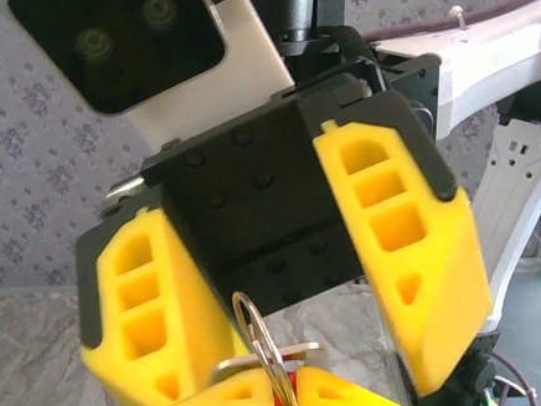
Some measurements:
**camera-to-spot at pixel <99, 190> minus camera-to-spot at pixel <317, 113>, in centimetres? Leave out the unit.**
64.8

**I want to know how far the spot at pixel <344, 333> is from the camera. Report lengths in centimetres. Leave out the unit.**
66.7

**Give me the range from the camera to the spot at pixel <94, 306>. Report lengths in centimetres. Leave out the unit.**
11.5

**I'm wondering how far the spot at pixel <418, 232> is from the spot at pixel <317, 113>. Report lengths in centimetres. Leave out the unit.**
4.6

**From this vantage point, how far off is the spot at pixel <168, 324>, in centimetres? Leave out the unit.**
10.5

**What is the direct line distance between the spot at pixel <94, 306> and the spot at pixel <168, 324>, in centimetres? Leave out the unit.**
2.2

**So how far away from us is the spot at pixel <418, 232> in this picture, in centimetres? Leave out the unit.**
10.7

